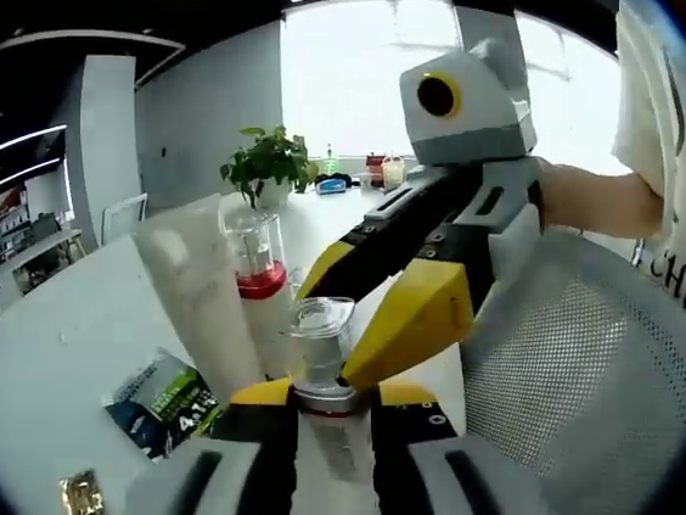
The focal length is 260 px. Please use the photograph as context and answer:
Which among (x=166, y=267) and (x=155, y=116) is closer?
(x=166, y=267)

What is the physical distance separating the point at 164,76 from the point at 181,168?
4.442 ft

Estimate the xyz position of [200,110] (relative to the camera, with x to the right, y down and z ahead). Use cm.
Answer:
(-158.2, -167.3, 221.4)

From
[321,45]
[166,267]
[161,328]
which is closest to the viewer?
[166,267]

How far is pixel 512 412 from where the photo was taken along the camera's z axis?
0.153 metres

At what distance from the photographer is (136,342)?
0.260 metres

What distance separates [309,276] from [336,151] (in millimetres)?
2416

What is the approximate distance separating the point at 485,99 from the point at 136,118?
13.092 feet

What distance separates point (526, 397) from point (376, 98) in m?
2.449

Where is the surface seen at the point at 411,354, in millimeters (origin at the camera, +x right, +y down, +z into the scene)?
(22, 31, 76)

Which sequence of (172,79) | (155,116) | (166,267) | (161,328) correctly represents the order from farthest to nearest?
(155,116)
(172,79)
(161,328)
(166,267)

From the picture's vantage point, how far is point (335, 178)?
4.338ft

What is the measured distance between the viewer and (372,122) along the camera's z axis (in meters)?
2.131

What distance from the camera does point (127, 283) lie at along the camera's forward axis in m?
0.420

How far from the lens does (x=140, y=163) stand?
8.201 feet

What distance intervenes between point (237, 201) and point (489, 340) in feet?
4.017

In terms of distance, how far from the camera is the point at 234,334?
13.6 centimetres

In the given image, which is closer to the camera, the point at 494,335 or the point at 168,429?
the point at 168,429

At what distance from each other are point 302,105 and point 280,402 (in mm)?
2593

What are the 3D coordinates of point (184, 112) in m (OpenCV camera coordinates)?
(-1.830, -1.715, 2.230)

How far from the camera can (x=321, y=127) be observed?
2229 millimetres

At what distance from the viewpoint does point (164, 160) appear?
247.5 cm
